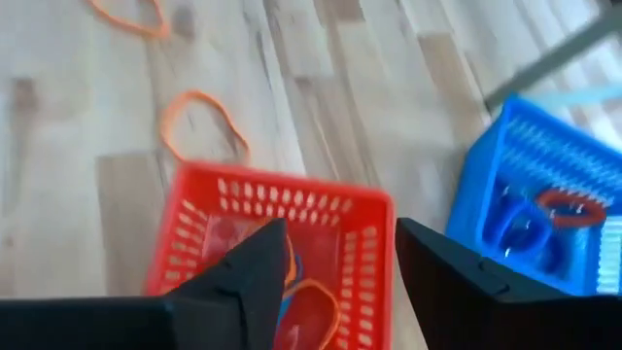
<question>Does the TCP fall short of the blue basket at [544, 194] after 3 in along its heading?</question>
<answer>Yes</answer>
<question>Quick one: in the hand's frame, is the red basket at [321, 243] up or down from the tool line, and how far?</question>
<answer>The up/down move of the end effector in its own frame that lines it up with the red basket at [321, 243] is 2.4 in down.</answer>
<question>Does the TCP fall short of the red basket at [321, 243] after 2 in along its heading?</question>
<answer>Yes</answer>
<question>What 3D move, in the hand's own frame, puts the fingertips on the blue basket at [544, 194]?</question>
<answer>Move the gripper 6.7 in to the right, 1.9 in down and 5.2 in forward.</answer>
